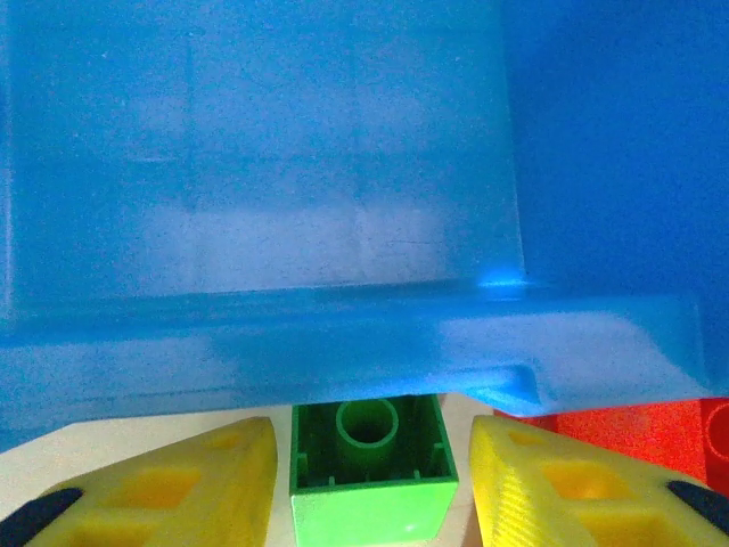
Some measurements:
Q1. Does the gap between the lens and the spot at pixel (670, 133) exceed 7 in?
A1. No

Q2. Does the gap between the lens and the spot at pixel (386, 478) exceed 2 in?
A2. Yes

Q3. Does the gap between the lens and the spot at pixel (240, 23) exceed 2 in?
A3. Yes

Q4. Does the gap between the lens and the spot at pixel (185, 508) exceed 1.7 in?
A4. Yes

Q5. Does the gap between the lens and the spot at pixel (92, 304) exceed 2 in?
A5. Yes

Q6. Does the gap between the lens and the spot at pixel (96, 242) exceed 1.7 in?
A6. Yes

